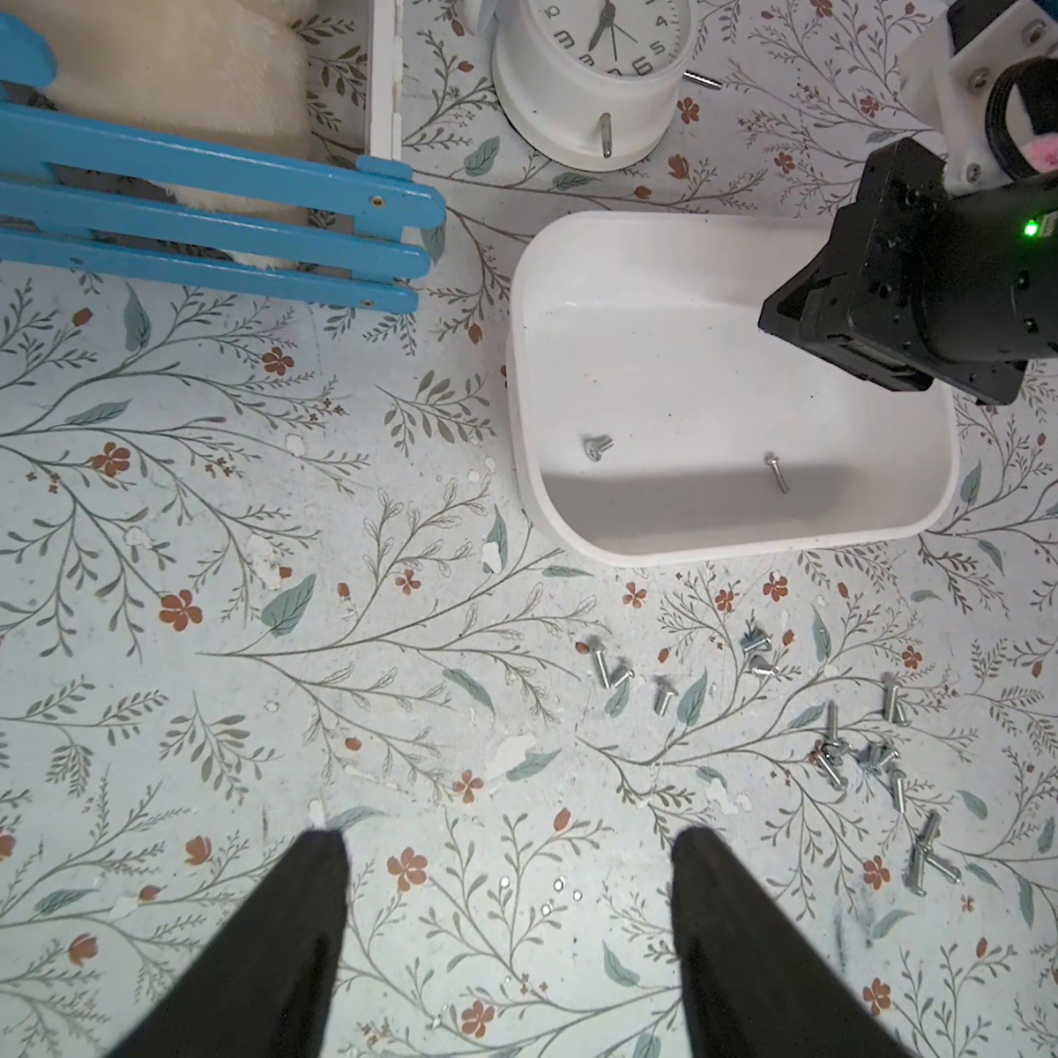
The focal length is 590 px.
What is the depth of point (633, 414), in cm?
34.6
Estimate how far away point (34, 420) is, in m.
0.282
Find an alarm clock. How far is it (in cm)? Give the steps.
Location: (584, 82)
Opposite edges: (495, 85), (681, 85)
Apparent size = 681 - 495 = 186 px
Physical size ≈ 10.4 cm
Distance = focal length * physical size / apparent size = 590 * 10.4 / 186 = 33.0 cm
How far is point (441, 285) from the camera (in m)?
0.336
